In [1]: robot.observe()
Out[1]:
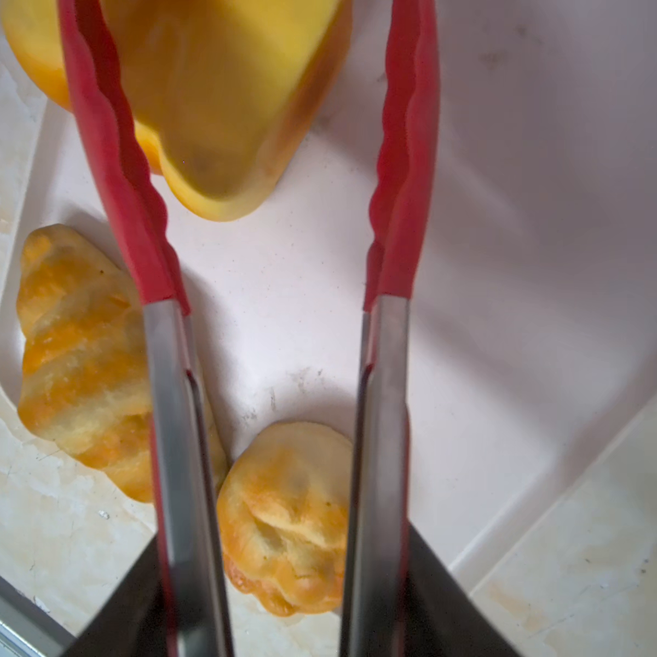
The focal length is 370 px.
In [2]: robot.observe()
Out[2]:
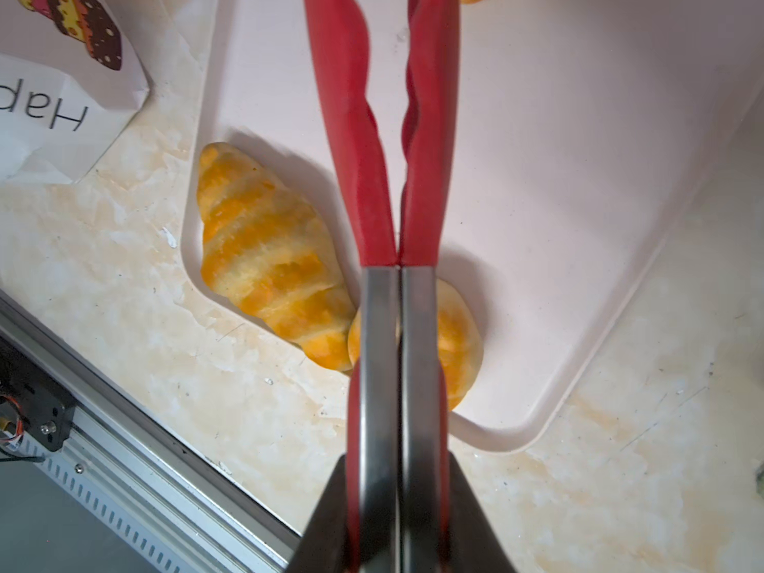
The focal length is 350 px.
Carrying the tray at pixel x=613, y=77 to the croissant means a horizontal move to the left in the frame.
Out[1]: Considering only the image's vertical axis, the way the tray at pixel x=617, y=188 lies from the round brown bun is up.
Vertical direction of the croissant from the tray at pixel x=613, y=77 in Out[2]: down
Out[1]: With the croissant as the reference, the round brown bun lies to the right in the picture.
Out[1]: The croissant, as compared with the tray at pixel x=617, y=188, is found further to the left in the image.
